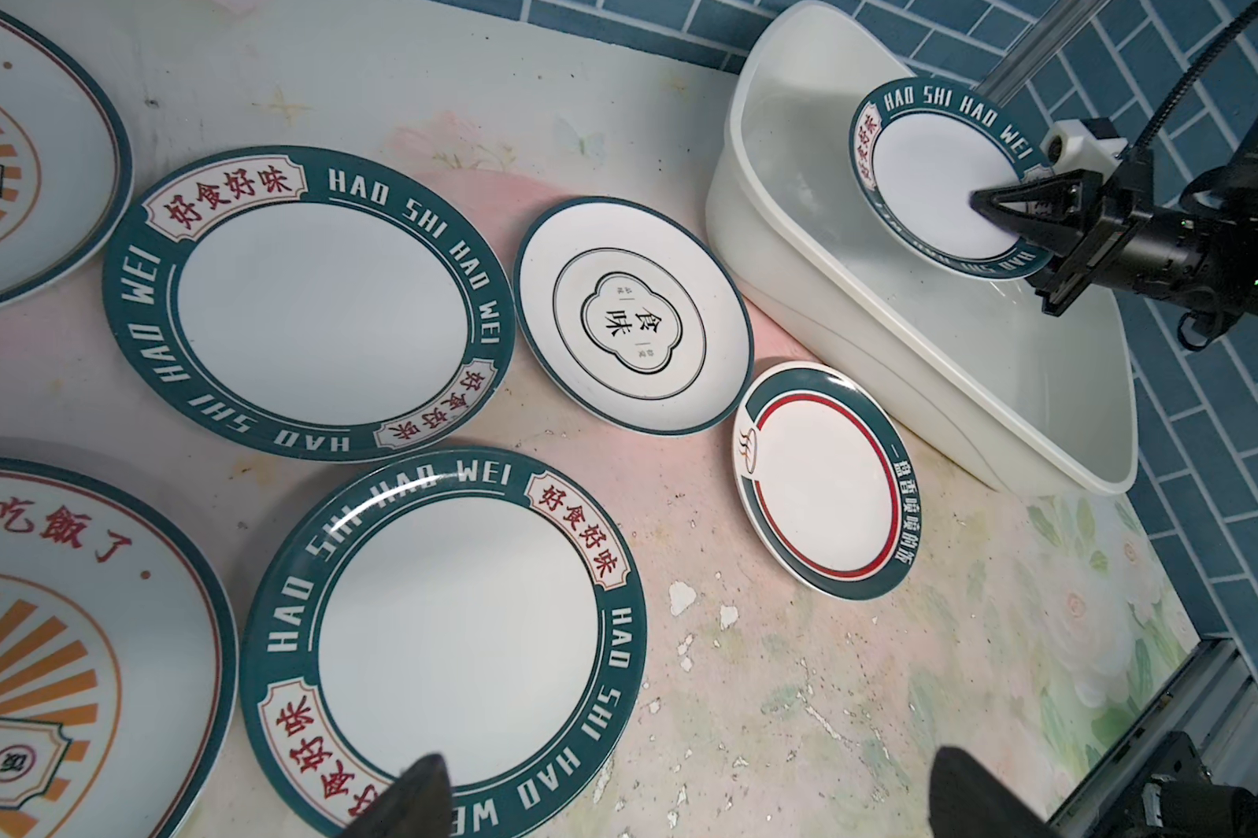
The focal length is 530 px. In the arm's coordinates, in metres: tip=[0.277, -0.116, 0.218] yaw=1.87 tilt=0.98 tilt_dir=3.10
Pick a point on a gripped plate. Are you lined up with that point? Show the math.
Gripped plate: pixel (934, 173)
Where the gripper would land if lowered vertically: (501, 730)
Error right in the image ≈ 0.243 m
Error up in the image ≈ 0.356 m
Image right, in the arm's axes = (cos(yaw), sin(yaw)) = (cos(1.87), sin(1.87)) = (-0.295, 0.956)
Image up, in the arm's axes = (-sin(yaw), cos(yaw)) = (-0.956, -0.295)
Move = error right · image right + error up · image up = 0.243 · (-0.295, 0.956) + 0.356 · (-0.956, -0.295) = (-0.412, 0.127) m
New position = tip + move = (0.277, -0.116) + (-0.412, 0.127) = (-0.135, 0.011) m
Length of the move = √((-0.412)² + 0.127²) = 0.431 m
Lined up (within 0.02 m)? 0.431 ≥ 0.02, so no
